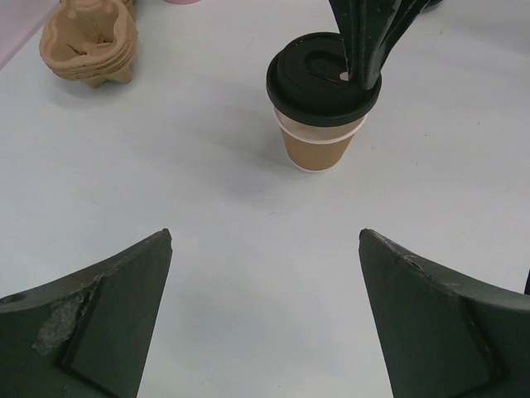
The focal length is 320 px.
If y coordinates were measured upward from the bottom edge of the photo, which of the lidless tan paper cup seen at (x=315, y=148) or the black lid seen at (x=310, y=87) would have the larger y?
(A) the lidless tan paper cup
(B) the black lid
(B)
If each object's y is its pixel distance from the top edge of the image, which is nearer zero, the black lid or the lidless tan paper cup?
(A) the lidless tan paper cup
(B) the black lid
(B)
